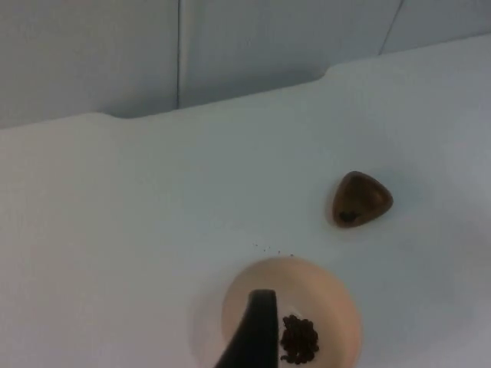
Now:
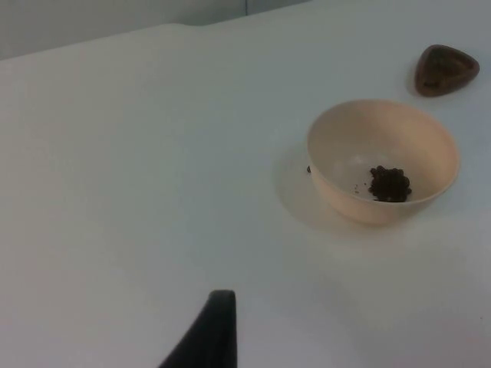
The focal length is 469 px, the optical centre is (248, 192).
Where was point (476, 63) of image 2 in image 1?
[391, 197]
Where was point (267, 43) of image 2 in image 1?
[195, 147]
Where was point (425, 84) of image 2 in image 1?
[341, 215]
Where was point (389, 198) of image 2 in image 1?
[297, 355]
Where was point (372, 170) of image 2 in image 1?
[285, 319]
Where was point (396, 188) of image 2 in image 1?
[305, 342]
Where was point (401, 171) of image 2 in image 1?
[311, 324]
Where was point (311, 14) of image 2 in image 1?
[242, 114]
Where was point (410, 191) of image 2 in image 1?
[317, 348]
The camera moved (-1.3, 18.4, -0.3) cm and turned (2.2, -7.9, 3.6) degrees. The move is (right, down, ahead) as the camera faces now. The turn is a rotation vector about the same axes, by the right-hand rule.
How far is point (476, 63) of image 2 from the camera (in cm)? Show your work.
In image 1: (391, 197)
Lens distortion: small
With the camera's turn undone = (391, 197) rotated by (-2.2, 7.9, -3.6) degrees = (466, 204)
Disparity in y = 204 − 63 = 141 px
Pixels from centre = 204 − 192 = 12 px
Depth = (focal length × move down − pixels from centre × move ahead) ÷ disparity = (469 × 18.4 − 12 × (-0.3)) ÷ 141 = (8629.6 − (-3.6)) ÷ 141 = 8633.2 ÷ 141 = 61.2 cm
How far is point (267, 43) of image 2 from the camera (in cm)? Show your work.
In image 1: (195, 147)
Lens distortion: small
With the camera's turn undone = (195, 147) rotated by (-2.2, 7.9, -3.6) degrees = (258, 167)
Disparity in y = 167 − 43 = 124 px
Pixels from centre = 167 − 192 = -25 px
Depth = (focal length × move down − pixels from centre × move ahead) ÷ disparity = (469 × 18.4 − (-25) × (-0.3)) ÷ 124 = (8629.6 − 7.5) ÷ 124 = 8622.1 ÷ 124 = 69.5 cm
